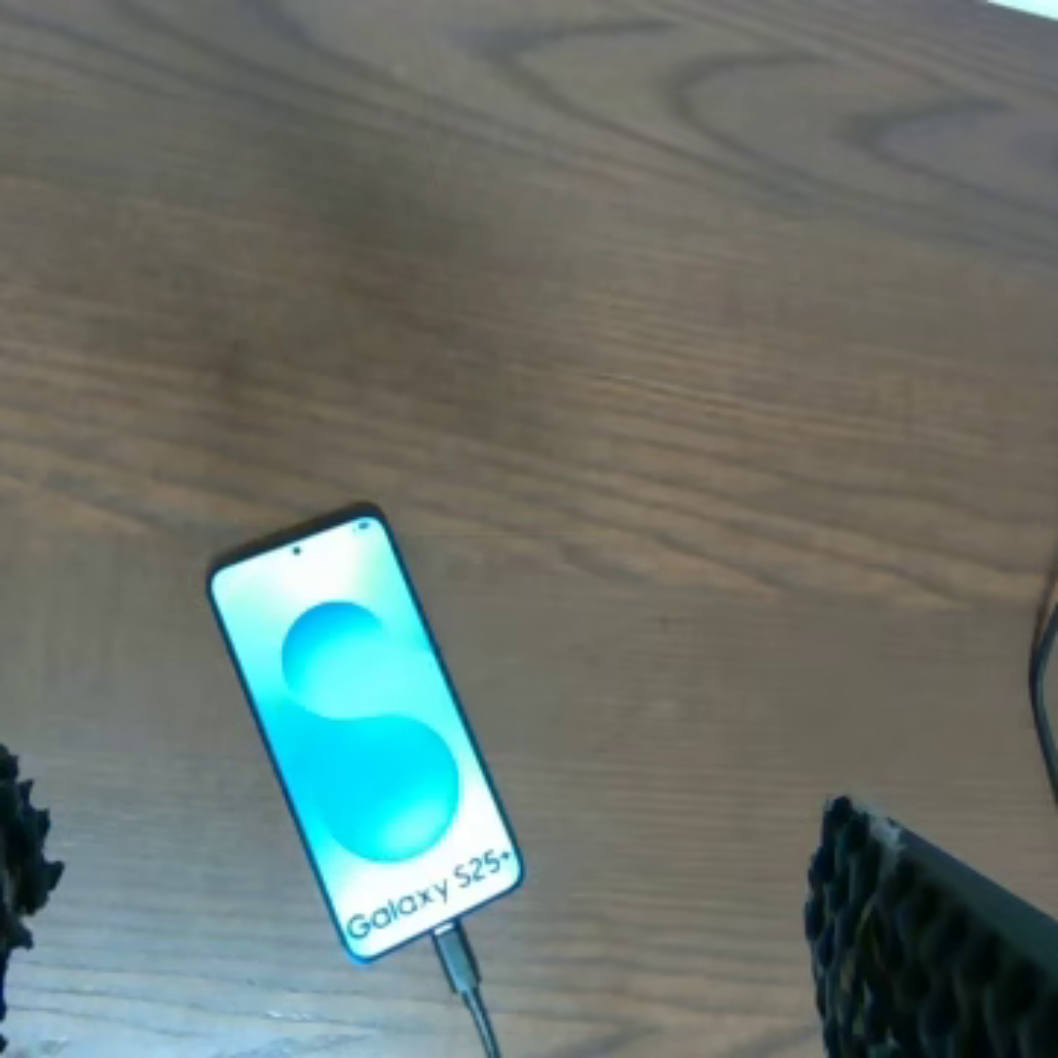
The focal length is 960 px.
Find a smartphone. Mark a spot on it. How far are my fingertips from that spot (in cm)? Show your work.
Where the fingertips would meet: at (420, 867), depth ~ 9.5 cm
Smartphone: at (368, 736), depth ~ 36.7 cm
Forward = object depth - fingertip depth = 36.7 - 9.5 = 27.2 cm
Right of the fingertips ~ -2.3 cm
Down from the fingertips ~ 4.6 cm
Straight-line distance = sqrt(forward**2 + right**2 + down**2) = sqrt(27.2**2 + (-2.3)**2 + 4.6**2) = 27.7 cm
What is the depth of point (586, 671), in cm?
40.2
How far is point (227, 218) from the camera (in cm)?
40.5
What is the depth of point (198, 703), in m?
0.363
